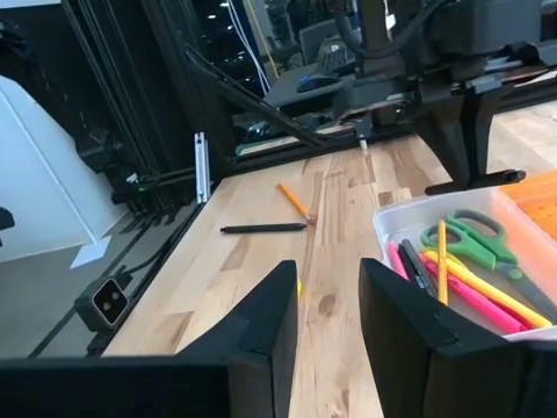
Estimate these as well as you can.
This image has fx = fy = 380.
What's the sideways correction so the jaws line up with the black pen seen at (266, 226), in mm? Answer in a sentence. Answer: The sideways correction needed to align the end effector with the black pen seen at (266, 226) is 48 mm left.
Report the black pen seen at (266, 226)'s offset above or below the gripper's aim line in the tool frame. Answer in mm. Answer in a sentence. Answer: The gripper's vertical error to the black pen seen at (266, 226), expressed in its own frame, is 158 mm down.
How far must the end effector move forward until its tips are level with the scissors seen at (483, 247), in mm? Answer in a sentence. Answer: The along-axis distance from the fingertips to the scissors seen at (483, 247) works out to 225 mm.
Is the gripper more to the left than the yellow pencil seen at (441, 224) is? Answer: Yes
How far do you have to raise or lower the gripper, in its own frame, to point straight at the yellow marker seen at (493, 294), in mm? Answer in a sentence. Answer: The up/down move of the end effector in its own frame that lines it up with the yellow marker seen at (493, 294) is 115 mm down.
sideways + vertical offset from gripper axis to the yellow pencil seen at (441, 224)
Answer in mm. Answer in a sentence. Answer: To center the yellow pencil seen at (441, 224) on the tool axis, the gripper moves 148 mm right and 99 mm down.
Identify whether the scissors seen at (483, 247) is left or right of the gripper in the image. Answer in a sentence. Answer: The lateral correction needed for the scissors seen at (483, 247) is to the right.
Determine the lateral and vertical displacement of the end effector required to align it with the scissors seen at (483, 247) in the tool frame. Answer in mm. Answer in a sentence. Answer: The in-plane displacement from the gripper axis to the scissors seen at (483, 247) amounts to 171 mm right and 103 mm down.
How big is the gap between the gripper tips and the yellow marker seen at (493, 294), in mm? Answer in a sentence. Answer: The distance from the fingertips to the yellow marker seen at (493, 294) is 252 mm.
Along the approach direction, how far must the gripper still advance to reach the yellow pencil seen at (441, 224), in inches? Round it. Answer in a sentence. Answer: The axial distance from the jaws to the yellow pencil seen at (441, 224) is 11 in.
